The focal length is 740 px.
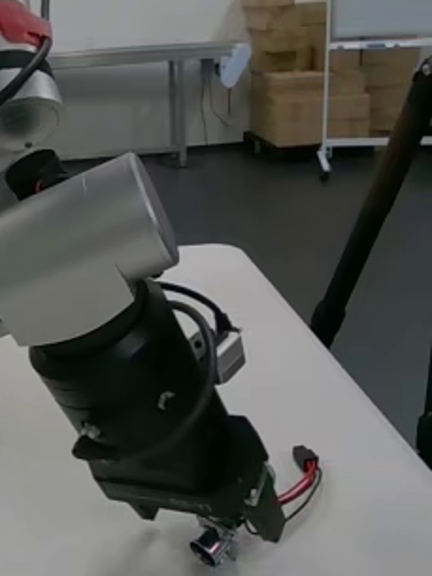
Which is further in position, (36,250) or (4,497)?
(4,497)

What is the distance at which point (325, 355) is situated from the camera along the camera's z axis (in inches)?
33.63

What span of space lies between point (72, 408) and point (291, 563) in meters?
0.211

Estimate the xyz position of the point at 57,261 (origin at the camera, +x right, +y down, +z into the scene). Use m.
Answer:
(-0.080, -0.013, 0.369)

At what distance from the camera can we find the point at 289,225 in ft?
12.421

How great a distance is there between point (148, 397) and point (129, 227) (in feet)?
0.349

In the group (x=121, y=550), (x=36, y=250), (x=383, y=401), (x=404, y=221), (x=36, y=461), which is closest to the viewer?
(x=36, y=250)

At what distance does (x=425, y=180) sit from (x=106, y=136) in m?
2.092

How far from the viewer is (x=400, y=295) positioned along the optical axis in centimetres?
305.7

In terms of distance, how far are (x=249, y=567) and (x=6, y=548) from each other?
0.586 feet

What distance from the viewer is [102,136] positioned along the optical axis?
5.051 meters

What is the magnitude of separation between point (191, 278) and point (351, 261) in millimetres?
295

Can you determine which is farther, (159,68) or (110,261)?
(159,68)

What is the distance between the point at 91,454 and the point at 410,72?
4865 millimetres

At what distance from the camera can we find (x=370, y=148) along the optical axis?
5.078 meters

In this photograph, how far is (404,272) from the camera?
130.30 inches

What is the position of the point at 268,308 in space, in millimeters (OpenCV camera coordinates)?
(66, 27, 980)

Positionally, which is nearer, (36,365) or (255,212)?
(36,365)

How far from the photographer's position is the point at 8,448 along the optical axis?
0.665 meters

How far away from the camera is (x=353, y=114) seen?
488.0cm

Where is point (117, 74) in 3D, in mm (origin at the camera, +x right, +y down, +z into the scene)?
(-662, -1443, 4957)

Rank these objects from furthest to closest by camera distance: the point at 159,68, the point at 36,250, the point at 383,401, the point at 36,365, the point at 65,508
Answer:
the point at 159,68 → the point at 383,401 → the point at 65,508 → the point at 36,365 → the point at 36,250

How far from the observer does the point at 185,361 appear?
44.2 centimetres
